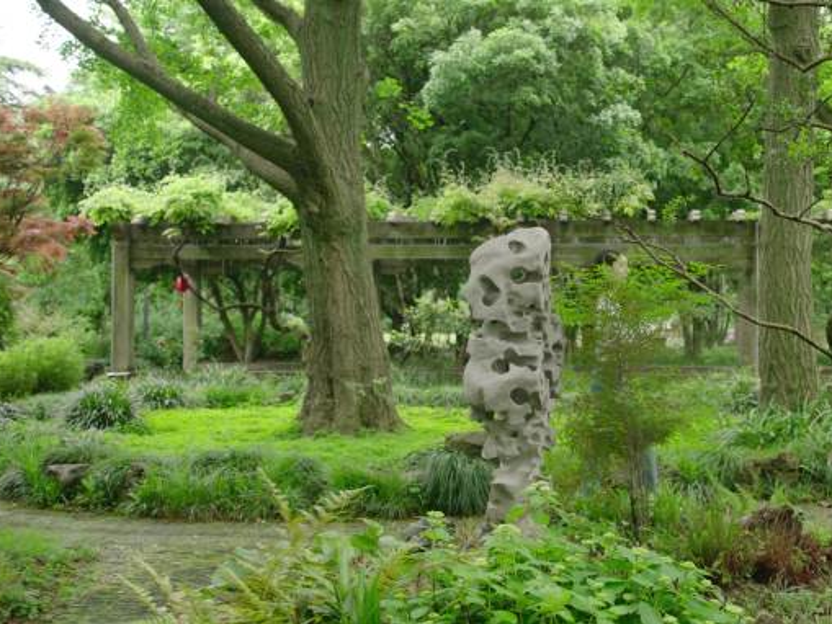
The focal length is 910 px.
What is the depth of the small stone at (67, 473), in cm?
738.3
